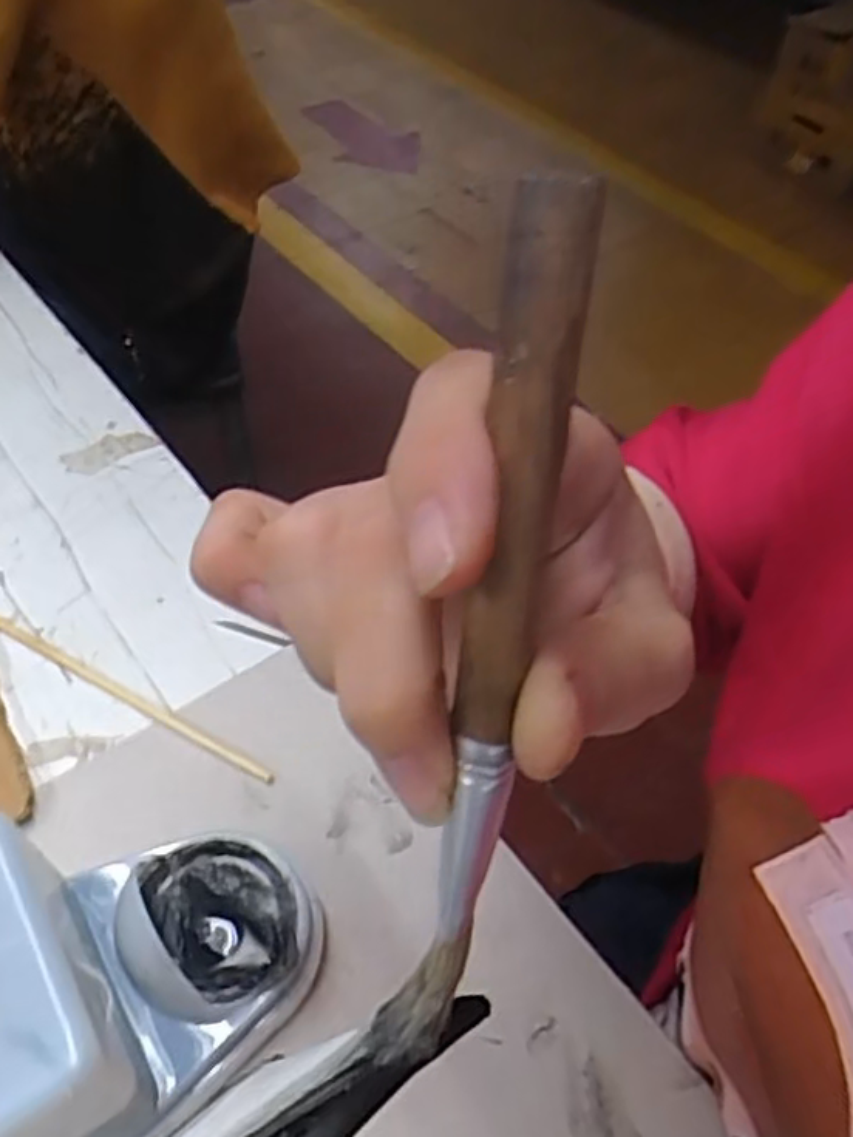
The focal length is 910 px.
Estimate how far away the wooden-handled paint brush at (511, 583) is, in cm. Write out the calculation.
Edge pixels: (567, 176), (410, 1057)
True size parallel to the image plane ≈ 13.6 cm
Size in pixels = √((567 − 410)² + (1057 − 176)²) = 895 px
Distance = focal length × true size ÷ size in pixels = 910 × 13.6 ÷ 895 = 13.8 cm
